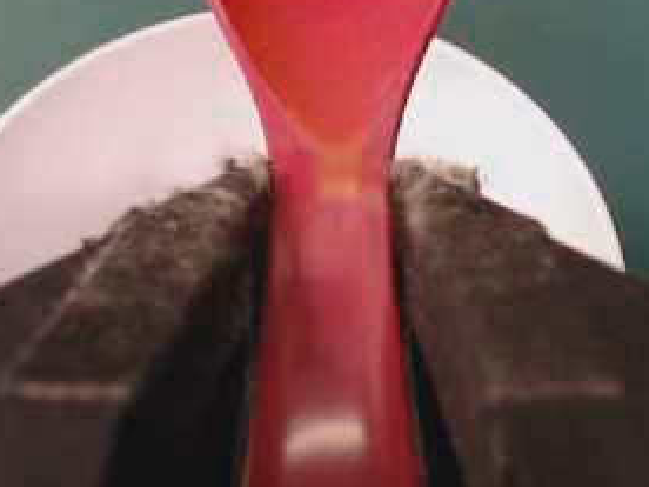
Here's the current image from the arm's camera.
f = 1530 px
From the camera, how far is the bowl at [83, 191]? Approximately 14.7 inches
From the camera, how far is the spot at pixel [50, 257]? Approximately 14.4 inches
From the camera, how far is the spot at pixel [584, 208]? Approximately 13.3 inches
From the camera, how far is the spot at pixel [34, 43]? Approximately 17.6 inches
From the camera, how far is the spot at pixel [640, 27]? Approximately 17.5 inches
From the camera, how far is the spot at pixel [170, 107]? Approximately 14.9 inches
